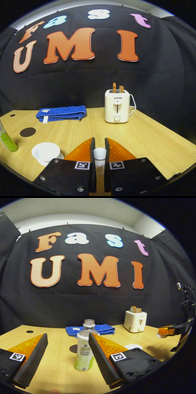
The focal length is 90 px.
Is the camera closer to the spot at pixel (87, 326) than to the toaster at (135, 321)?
Yes.
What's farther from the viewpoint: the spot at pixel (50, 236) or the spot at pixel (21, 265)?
The spot at pixel (50, 236).
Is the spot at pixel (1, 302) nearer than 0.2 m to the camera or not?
No.
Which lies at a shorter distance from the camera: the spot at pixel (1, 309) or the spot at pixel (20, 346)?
The spot at pixel (20, 346).
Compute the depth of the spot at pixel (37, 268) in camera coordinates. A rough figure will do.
0.56 m.
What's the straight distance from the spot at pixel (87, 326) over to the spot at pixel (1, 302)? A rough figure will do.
0.82 m.
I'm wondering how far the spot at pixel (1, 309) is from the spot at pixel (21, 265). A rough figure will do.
0.52 m.
